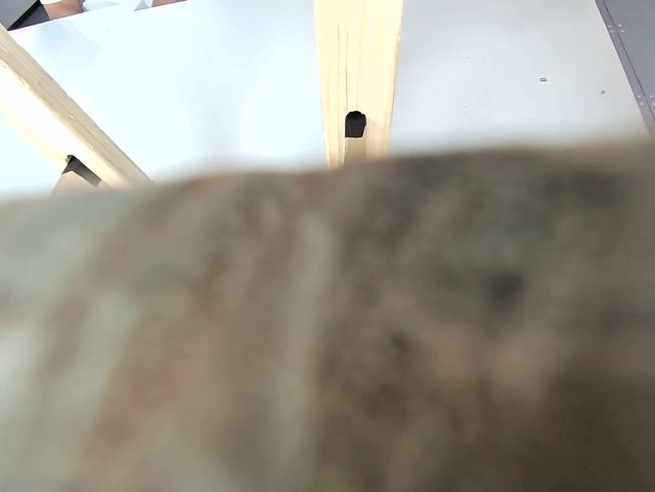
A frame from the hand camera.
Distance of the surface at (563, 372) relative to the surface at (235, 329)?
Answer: It comes to 7.6 cm.
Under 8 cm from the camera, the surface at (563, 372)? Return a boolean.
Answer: True
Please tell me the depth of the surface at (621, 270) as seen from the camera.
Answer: Estimated at 6.6 cm.
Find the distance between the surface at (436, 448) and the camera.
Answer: I'd estimate 6.2 cm.
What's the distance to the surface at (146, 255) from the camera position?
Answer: Maybe 9.2 cm.
